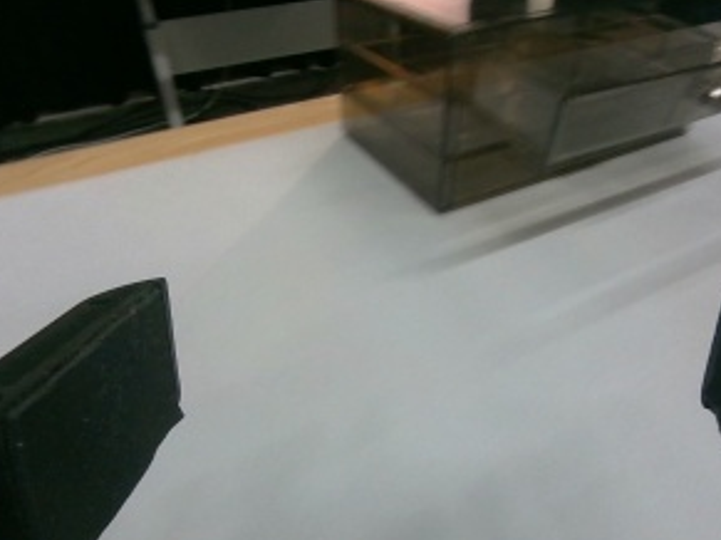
Checking: how far is the surface at (73,219) from my camera right now?
About 33 centimeters

What's the distance from my viewpoint to the surface at (194,174)?
About 37 centimeters

Find the real distance, not the image one, between the surface at (110,261) and the surface at (73,219).
About 6 centimeters

Which is the closer of the two, the surface at (258,142) or the surface at (496,526)?
The surface at (496,526)

The surface at (246,50) or the surface at (110,261), which one's closer?
The surface at (110,261)

Report the depth value at the surface at (531,293).
About 27 centimeters

Next, the distance between the surface at (531,293) and the surface at (194,174).
About 24 centimeters

